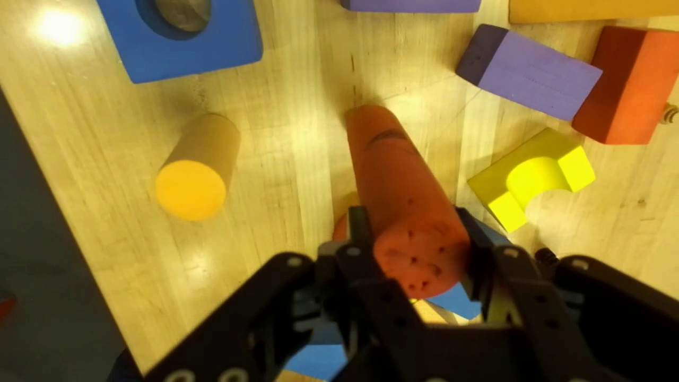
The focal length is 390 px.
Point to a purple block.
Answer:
(414, 5)

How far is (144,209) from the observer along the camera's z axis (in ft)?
0.975

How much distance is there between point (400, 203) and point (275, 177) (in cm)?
17.4

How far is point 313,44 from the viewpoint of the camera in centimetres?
25.5

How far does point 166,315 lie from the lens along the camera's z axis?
0.351 metres

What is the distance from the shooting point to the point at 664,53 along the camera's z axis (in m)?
0.247

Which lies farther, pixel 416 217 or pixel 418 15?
pixel 418 15

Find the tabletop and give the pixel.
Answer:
(286, 159)

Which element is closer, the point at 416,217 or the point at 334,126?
the point at 416,217

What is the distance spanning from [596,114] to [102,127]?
0.346 meters

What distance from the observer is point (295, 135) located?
0.284 meters

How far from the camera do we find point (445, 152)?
30.7 cm

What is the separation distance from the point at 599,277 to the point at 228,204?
0.252 meters

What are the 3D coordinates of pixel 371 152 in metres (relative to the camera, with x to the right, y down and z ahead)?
(0.015, -0.019, 0.191)

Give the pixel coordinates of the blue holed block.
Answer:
[223, 37]

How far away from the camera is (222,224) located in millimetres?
312

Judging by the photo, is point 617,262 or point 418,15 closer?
point 418,15

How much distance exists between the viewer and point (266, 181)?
11.77 inches

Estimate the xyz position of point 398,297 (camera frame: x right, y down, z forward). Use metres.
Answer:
(0.014, 0.026, 0.095)

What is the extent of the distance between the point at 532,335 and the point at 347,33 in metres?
0.221
